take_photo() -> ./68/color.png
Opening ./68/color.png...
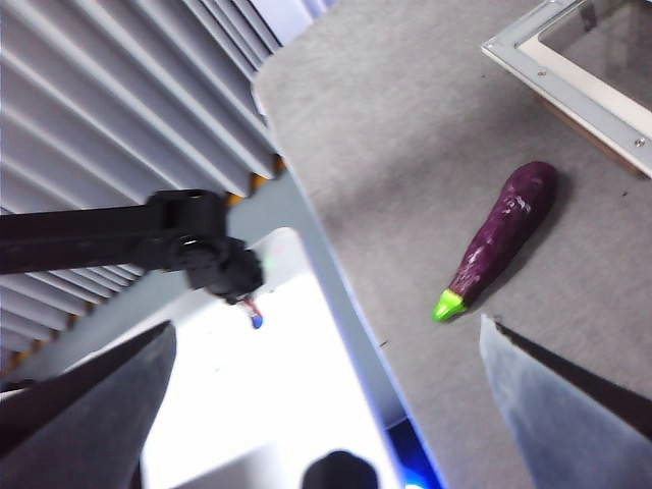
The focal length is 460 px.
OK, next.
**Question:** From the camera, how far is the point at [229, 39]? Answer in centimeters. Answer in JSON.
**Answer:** {"answer_cm": 138.4}

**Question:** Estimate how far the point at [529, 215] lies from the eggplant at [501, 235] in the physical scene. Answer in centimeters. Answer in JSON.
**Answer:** {"answer_cm": 2.9}

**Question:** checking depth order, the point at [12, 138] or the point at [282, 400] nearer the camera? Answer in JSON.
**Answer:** {"answer": "point at [282, 400]"}

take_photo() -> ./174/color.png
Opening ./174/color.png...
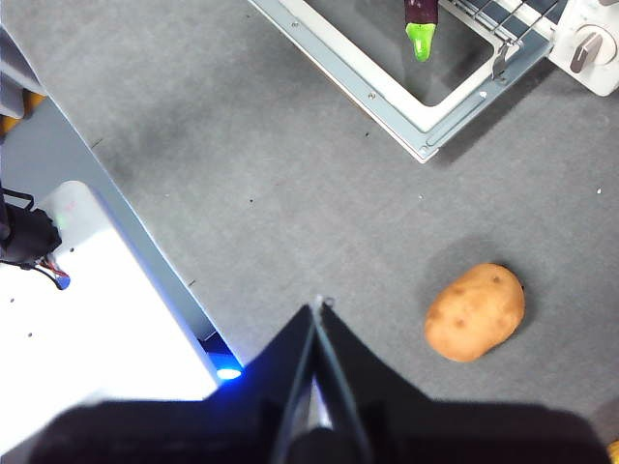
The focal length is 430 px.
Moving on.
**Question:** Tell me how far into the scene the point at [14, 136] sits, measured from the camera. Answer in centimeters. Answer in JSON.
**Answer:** {"answer_cm": 155.5}

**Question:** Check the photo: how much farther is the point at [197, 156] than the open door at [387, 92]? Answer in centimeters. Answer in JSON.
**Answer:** {"answer_cm": 7.5}

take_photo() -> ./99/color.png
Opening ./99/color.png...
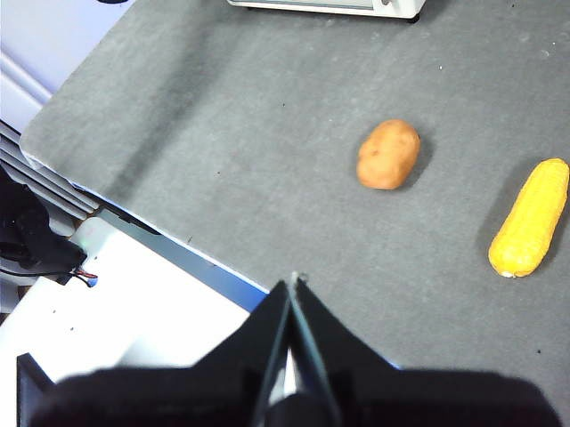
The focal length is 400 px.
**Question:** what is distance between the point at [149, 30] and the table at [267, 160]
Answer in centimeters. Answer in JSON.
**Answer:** {"answer_cm": 48.5}

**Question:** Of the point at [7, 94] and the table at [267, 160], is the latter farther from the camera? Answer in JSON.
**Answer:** {"answer": false}

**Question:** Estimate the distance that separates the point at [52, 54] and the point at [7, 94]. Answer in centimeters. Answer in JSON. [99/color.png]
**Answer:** {"answer_cm": 20.0}

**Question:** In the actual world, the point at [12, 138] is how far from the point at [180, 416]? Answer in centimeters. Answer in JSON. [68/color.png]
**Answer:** {"answer_cm": 124.5}

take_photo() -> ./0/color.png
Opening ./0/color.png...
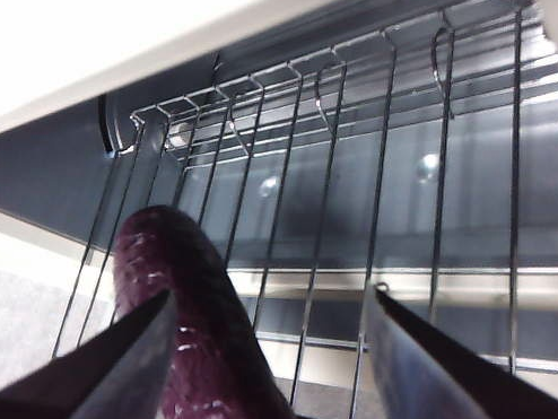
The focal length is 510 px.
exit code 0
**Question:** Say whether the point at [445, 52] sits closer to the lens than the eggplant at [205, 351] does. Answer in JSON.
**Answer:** {"answer": false}

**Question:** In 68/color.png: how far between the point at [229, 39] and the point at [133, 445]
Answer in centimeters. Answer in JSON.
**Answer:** {"answer_cm": 146.2}

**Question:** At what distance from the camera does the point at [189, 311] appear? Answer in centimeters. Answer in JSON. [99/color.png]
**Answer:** {"answer_cm": 49.5}

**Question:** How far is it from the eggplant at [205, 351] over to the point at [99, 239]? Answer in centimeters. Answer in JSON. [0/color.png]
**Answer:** {"answer_cm": 16.1}

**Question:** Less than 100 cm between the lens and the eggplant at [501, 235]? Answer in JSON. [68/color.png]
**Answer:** {"answer": true}

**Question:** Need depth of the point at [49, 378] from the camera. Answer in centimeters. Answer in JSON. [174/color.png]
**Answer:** {"answer_cm": 47.0}

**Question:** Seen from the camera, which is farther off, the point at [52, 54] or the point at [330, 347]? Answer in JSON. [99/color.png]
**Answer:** {"answer": "point at [52, 54]"}

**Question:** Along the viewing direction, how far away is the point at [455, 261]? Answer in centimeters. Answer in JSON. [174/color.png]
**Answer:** {"answer_cm": 41.5}

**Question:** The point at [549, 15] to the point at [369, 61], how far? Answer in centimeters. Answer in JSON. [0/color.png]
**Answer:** {"answer_cm": 20.8}

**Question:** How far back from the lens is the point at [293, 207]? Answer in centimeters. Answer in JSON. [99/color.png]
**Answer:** {"answer_cm": 51.6}

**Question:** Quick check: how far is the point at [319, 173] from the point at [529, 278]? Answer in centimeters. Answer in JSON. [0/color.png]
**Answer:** {"answer_cm": 12.0}

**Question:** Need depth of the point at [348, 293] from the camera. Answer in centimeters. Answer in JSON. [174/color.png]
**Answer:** {"answer_cm": 43.0}

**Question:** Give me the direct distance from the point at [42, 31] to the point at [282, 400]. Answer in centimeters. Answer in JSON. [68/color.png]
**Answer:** {"answer_cm": 124.2}

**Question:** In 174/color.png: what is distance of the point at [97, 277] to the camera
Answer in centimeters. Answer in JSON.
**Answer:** {"answer_cm": 48.6}

